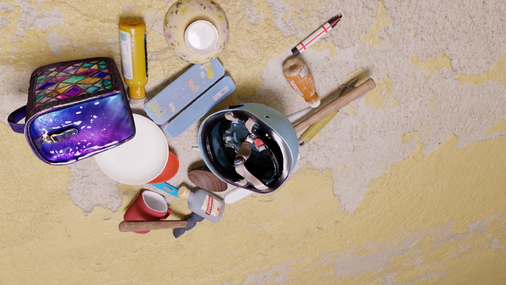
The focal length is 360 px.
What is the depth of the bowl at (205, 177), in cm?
103.6
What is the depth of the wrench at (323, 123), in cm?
105.3
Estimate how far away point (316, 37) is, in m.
0.876
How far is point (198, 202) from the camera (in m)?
1.062
